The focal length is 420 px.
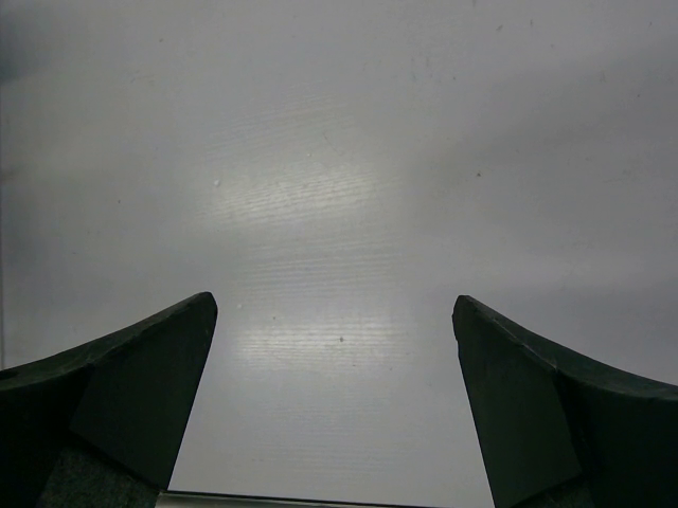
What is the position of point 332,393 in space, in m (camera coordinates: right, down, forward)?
(-0.013, 0.115, 0.338)

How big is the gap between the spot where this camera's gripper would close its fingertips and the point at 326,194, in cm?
18.8

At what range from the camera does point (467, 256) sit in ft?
0.981

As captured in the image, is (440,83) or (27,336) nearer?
(440,83)

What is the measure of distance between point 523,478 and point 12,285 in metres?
0.523

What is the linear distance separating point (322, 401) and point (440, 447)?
0.098m

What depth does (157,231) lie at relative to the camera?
1.229ft

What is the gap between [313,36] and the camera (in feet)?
1.045

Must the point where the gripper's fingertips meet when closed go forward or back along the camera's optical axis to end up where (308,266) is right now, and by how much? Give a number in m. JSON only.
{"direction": "forward", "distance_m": 0.185}

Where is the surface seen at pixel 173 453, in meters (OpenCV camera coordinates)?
(-0.049, 0.057, 0.117)

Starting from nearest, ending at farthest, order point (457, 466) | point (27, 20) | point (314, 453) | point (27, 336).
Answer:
point (457, 466)
point (314, 453)
point (27, 20)
point (27, 336)

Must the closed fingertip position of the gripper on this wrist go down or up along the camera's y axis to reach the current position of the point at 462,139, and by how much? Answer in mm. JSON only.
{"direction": "up", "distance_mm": 98}

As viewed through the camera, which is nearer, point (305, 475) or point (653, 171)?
point (653, 171)

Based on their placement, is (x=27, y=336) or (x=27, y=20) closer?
(x=27, y=20)

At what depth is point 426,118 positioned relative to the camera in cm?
30.0

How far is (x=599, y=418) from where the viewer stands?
61 mm

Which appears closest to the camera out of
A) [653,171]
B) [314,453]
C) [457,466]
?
[653,171]

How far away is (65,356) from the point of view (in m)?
0.089

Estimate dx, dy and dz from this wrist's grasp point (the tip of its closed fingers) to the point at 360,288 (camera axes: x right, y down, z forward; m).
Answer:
(0.015, 0.010, 0.174)

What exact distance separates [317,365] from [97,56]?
0.343 meters

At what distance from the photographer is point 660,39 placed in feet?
0.837

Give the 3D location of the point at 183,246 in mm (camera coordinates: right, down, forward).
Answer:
(-145, -5, 367)

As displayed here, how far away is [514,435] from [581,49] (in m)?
0.271

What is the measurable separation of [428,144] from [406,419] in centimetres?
20.9

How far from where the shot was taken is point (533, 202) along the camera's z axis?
0.284 m

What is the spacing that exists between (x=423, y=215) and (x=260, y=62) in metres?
0.179

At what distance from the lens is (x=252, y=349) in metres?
0.355
